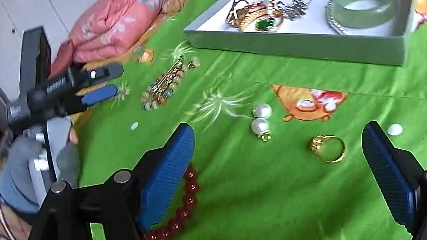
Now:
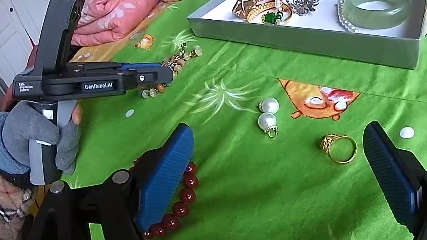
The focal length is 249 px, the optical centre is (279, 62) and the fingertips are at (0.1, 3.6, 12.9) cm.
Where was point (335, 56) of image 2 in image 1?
[325, 58]
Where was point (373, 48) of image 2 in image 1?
[361, 48]
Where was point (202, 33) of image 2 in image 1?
[198, 44]
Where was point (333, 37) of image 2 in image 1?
[322, 39]
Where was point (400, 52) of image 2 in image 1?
[388, 50]
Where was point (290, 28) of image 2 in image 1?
[280, 34]
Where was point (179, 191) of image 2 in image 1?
[181, 196]
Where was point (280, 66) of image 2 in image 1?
[272, 72]
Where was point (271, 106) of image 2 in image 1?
[264, 111]
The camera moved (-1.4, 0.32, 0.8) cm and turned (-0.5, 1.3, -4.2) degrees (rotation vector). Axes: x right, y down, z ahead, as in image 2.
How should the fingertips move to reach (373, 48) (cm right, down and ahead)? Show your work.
Match in image 1: (361, 48)
Lens distortion: too large to triangulate
Estimated depth ≈ 19.9 cm
Right of the camera ≈ 7.9 cm
Down from the camera ≈ -1.2 cm
Offset = (right, down, depth) − fingertips = (7.9, -1.2, 19.9) − (0.1, 3.6, 12.9) = (7.8, -4.8, 7.0) cm
If I closed now, would that point be between the fingertips? no
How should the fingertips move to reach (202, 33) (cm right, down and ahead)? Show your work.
Match in image 1: (198, 44)
Lens distortion: small
Without the rotation = (198, 44) rotated by (0.5, -1.3, 4.2) degrees = (193, 36)
Shift in x = 193 − 202 = -9 px, too small to triangulate
Estimated depth ≈ 32.5 cm
Right of the camera ≈ -10.5 cm
Down from the camera ≈ -4.0 cm
Offset = (right, down, depth) − fingertips = (-10.5, -4.0, 32.5) − (0.1, 3.6, 12.9) = (-10.6, -7.6, 19.6) cm
If I closed now, would that point be between the fingertips? no
